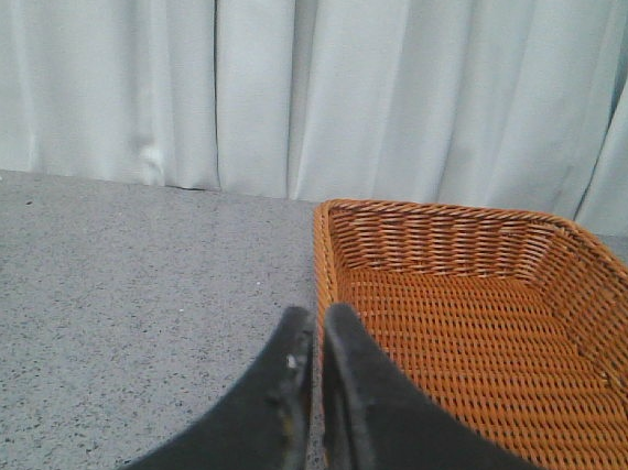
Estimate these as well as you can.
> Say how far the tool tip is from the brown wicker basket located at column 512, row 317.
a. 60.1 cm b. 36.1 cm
b. 36.1 cm
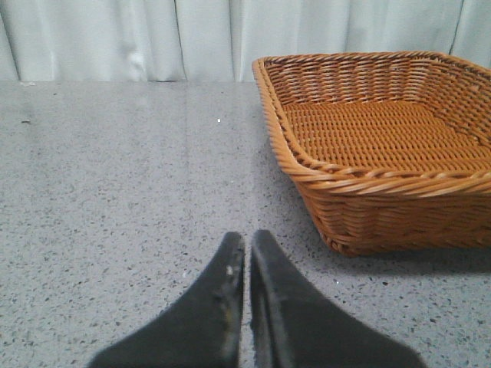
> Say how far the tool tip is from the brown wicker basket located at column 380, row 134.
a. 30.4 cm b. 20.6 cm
a. 30.4 cm
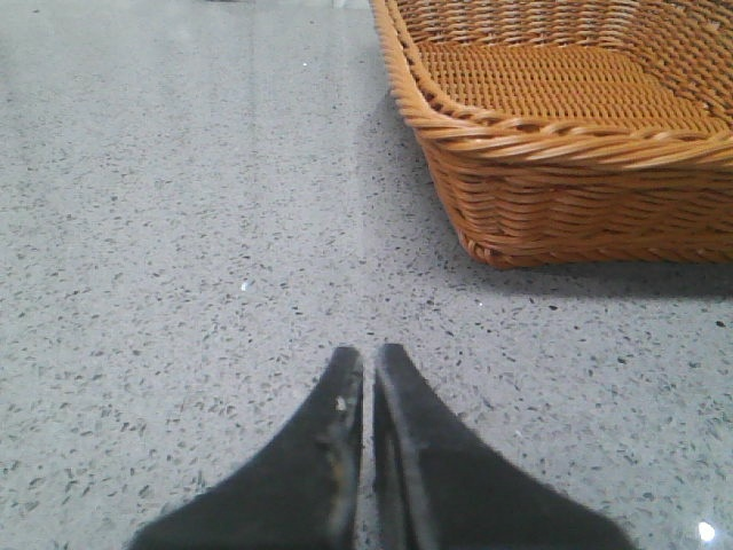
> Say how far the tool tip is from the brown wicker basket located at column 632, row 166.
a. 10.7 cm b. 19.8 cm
a. 10.7 cm
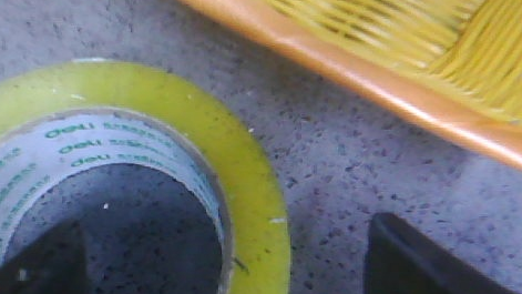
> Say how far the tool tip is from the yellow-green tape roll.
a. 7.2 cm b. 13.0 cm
a. 7.2 cm
